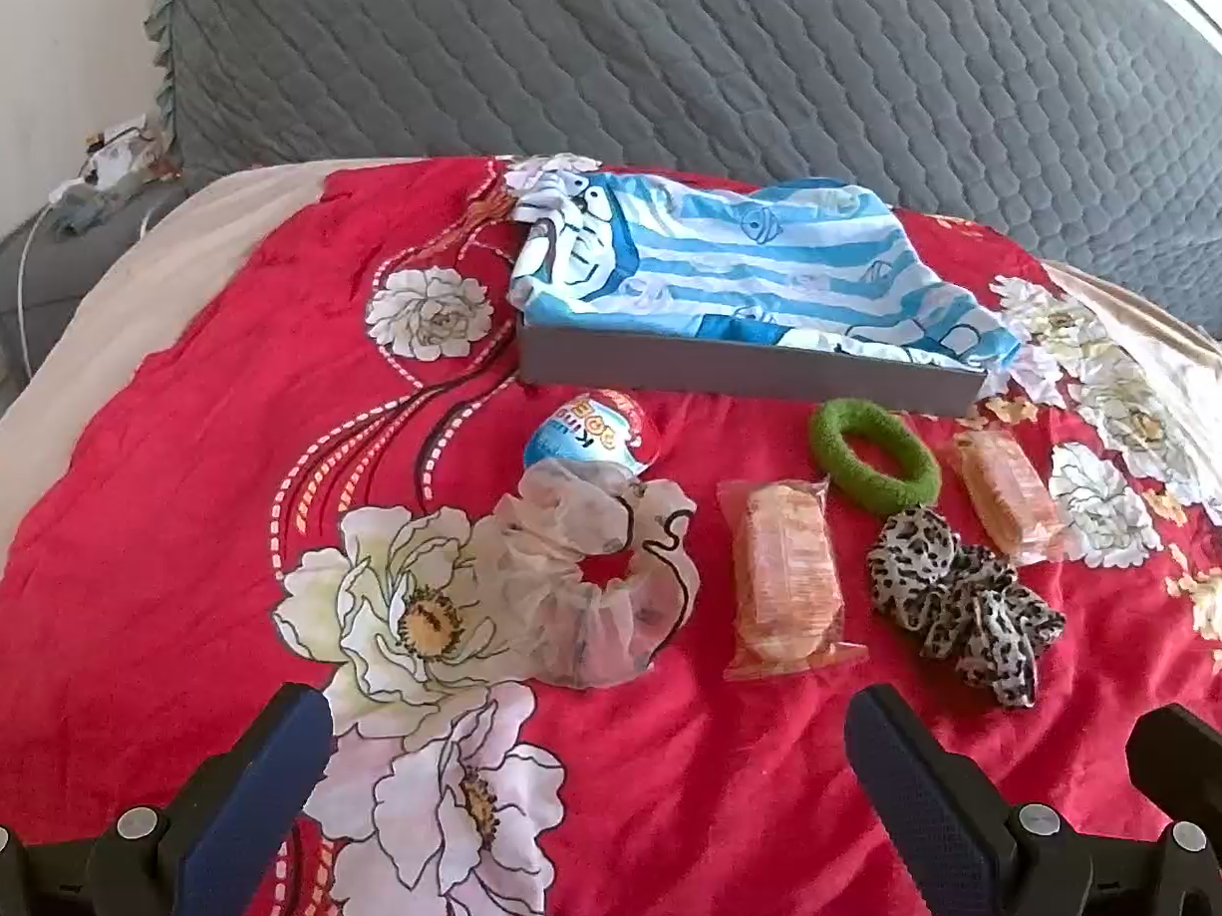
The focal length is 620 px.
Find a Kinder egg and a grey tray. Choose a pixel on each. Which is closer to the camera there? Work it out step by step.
Kinder egg: at (594, 436), depth ~ 28.3 cm
Grey tray: at (744, 371), depth ~ 34.2 cm
Depths: 28.3 < 34.2
Closer: Kinder egg
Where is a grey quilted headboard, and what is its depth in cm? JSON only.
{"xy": [704, 7], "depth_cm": 52.3}
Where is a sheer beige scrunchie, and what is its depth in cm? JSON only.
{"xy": [594, 585], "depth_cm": 23.1}
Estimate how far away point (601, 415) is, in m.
0.286
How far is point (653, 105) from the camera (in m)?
0.603
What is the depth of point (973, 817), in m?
0.066
